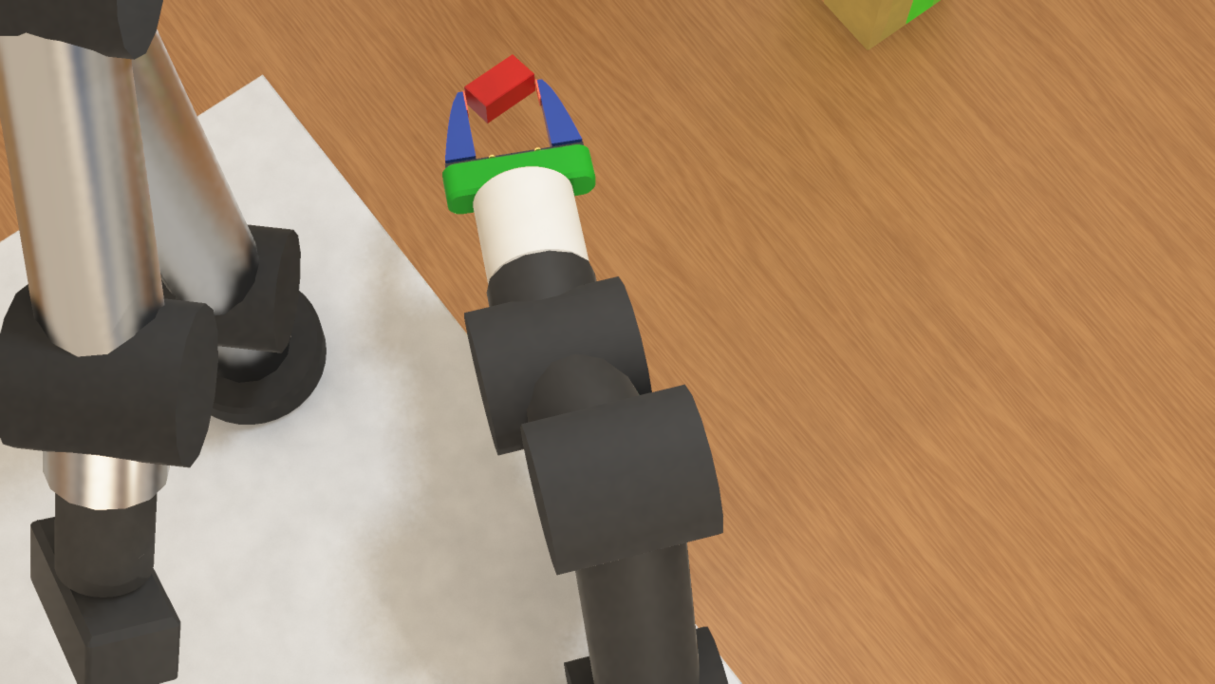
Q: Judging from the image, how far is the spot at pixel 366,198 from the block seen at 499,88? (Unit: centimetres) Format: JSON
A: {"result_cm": 118}
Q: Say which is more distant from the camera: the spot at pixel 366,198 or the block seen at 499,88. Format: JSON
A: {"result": "spot at pixel 366,198"}
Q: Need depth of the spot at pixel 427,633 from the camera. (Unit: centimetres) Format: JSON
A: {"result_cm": 159}
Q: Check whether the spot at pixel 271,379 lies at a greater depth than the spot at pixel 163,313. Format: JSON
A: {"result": true}
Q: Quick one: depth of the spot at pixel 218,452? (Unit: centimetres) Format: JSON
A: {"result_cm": 164}
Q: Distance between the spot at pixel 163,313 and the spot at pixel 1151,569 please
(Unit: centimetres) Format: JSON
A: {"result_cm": 167}
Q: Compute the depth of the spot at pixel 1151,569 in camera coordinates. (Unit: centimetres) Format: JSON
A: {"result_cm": 247}
